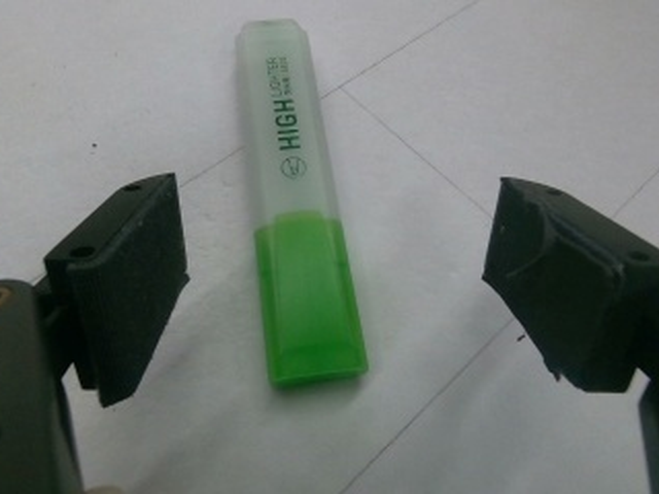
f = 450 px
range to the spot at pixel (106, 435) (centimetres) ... 10.5
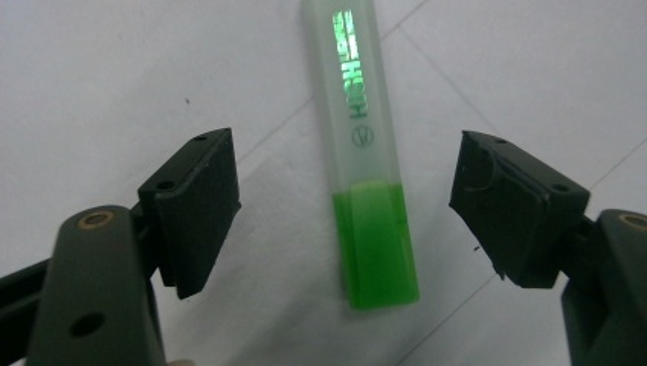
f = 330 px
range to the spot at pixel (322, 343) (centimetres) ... 12.0
